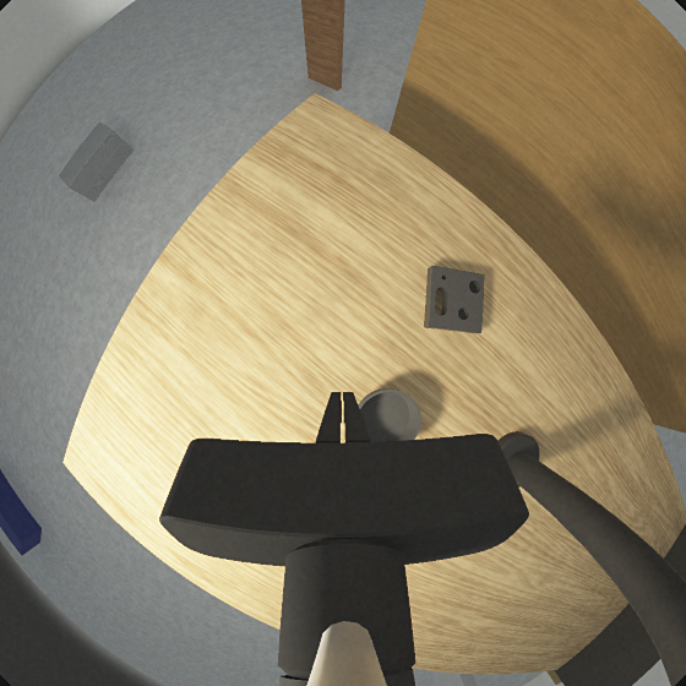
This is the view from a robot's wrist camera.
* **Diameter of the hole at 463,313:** 0.015 m
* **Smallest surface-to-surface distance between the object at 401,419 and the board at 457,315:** 0.082 m
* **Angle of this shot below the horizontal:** 88 deg
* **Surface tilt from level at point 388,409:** 0 deg
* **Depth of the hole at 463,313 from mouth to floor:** 0.010 m
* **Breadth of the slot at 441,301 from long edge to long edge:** 0.017 m
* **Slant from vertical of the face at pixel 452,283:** 89 deg
